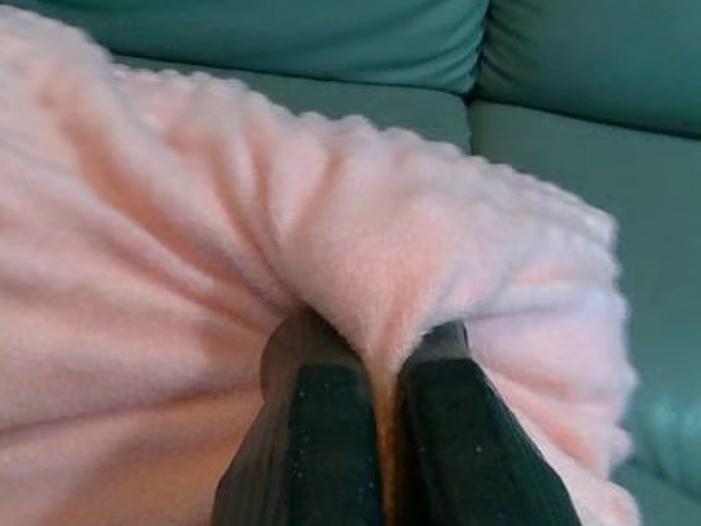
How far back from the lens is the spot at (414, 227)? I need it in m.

about 0.101 metres

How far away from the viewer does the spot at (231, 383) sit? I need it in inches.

about 4.0 inches

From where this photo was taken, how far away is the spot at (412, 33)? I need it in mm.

about 528 millimetres

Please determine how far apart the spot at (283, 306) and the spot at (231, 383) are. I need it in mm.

about 15 millimetres

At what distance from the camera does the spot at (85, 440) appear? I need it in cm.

about 9.5 centimetres

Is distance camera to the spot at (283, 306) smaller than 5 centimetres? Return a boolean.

false

